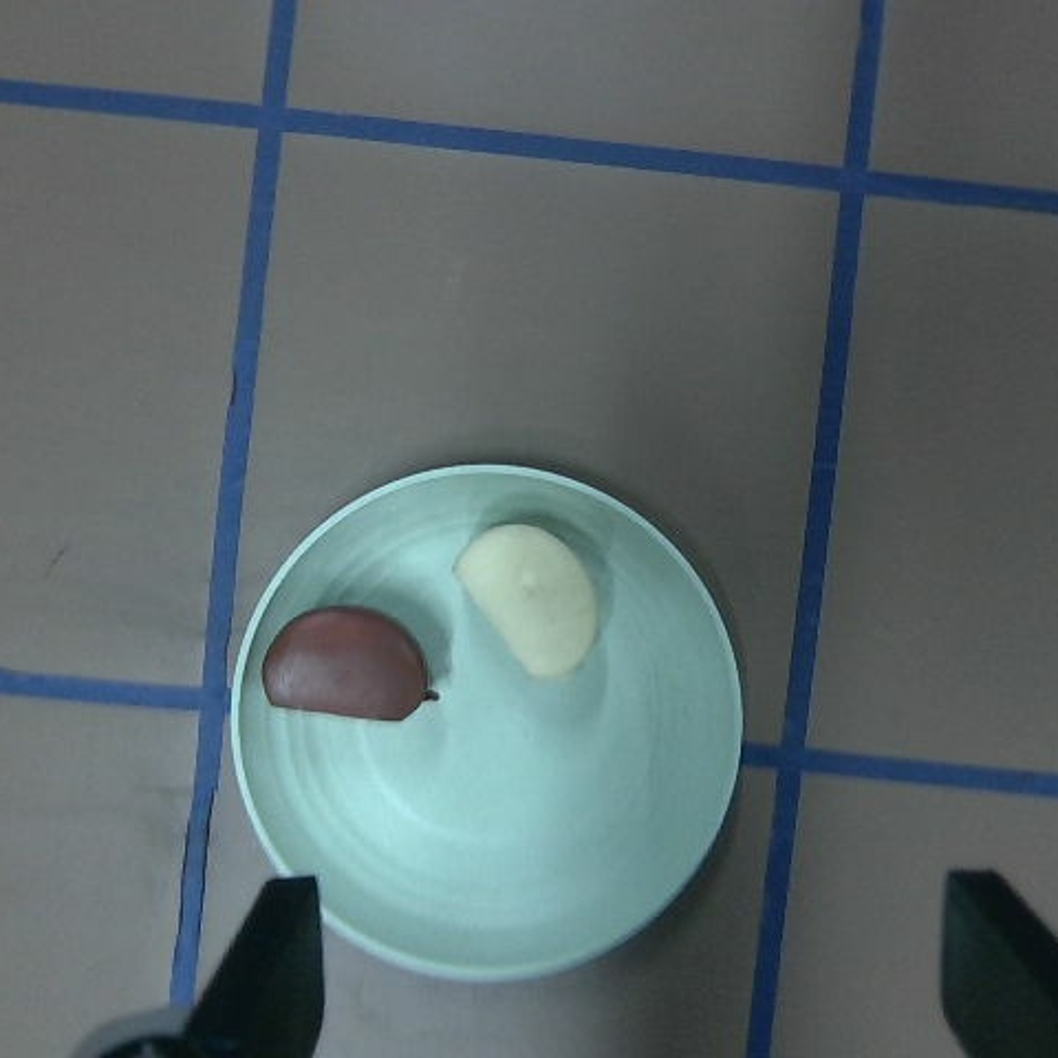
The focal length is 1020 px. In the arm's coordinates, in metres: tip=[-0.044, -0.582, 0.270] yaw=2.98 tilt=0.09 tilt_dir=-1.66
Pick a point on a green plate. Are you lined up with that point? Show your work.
Green plate: at (499, 836)
Where the gripper would land: (583, 670)
Offset right in the picture: about -0.035 m
Offset up in the picture: about -0.073 m
Picture right, in the arm's axes = (cos(yaw), sin(yaw)) = (cos(2.98), sin(2.98)) = (-0.987, 0.161)
Picture up, in the arm's axes = (-sin(yaw), cos(yaw)) = (-0.161, -0.987)
Move = offset right * picture right + offset up * picture up = -0.035 * (-0.987, 0.161) + (-0.073) * (-0.161, -0.987) = (0.046, 0.066) m
New position = tip + move = (-0.044, -0.582) + (0.046, 0.066) = (0.002, -0.516) m
Distance to move = sqrt(0.046^2 + 0.066^2) = 0.080 m
Lined up (within 0.02 m)? 0.080 >= 0.02, so no
